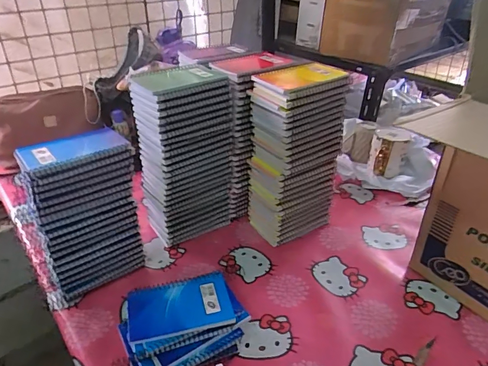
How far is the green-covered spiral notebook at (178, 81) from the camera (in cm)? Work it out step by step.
Opposite edges: (129, 90), (225, 74)
Actual size ~ 15.1 cm
Apparent size = sqrt((225 - 129)**2 + (90 - 74)**2) = 97 px
Focal length ~ 380 px
Depth = focal length * actual size / apparent size = 380 * 15.1 / 97 = 59.2 cm
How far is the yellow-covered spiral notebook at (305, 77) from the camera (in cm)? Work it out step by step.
Opposite edges: (251, 79), (348, 74)
Actual size ~ 15.4 cm
Apparent size = sqrt((348 - 251)**2 + (79 - 74)**2) = 97 px
Depth = focal length * actual size / apparent size = 380 * 15.4 / 97 = 60.3 cm
